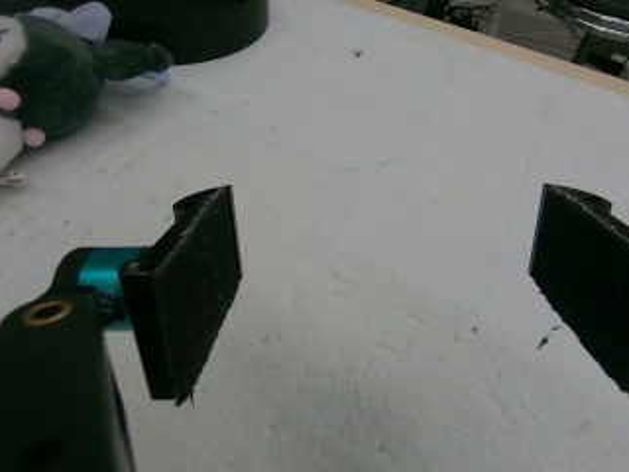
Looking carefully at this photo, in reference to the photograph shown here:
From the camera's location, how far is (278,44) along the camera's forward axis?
326 mm

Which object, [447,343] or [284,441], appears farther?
[447,343]

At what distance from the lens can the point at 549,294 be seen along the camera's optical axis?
99 mm

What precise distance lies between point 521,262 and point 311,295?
0.103 meters

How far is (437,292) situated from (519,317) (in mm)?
37

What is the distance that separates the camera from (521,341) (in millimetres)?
171

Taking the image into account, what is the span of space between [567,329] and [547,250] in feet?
0.324

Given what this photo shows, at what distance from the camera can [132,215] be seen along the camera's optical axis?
0.686 feet

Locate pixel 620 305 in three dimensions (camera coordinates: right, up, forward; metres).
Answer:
(0.057, -0.013, 0.075)

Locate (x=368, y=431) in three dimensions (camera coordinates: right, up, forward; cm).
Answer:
(1.9, -6.8, 14.8)

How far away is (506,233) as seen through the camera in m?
0.210

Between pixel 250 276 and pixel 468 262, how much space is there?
101 millimetres

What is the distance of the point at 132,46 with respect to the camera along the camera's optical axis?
241mm

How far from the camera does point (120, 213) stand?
0.210m

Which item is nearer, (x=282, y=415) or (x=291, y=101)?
(x=282, y=415)

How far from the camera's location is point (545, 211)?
100 mm

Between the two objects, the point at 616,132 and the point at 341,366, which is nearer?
the point at 341,366

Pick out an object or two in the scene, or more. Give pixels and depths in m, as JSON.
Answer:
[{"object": "doll", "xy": [2, 83], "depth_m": 0.201}]
